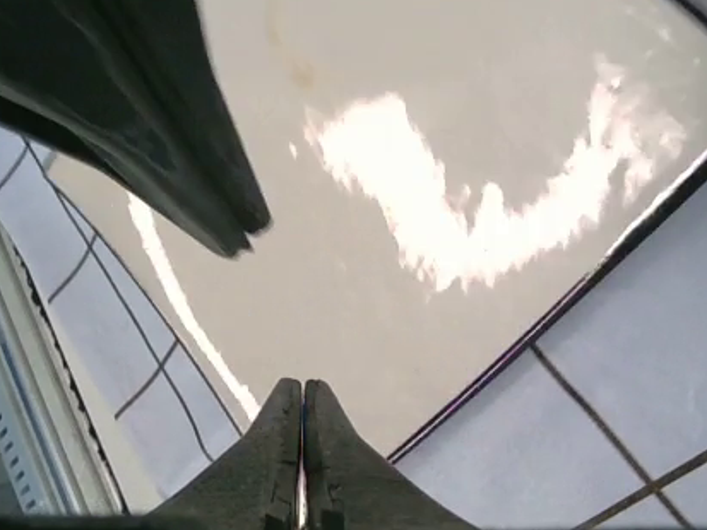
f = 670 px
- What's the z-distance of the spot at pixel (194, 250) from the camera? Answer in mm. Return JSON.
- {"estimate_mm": 310}
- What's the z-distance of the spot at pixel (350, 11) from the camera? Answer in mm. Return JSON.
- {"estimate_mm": 246}
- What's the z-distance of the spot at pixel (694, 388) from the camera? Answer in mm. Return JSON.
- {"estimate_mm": 190}
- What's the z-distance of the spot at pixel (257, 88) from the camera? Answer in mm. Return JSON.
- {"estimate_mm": 275}
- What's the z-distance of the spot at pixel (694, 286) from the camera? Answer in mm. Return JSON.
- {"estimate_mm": 189}
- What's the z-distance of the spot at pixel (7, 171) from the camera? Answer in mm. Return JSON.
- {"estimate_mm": 407}
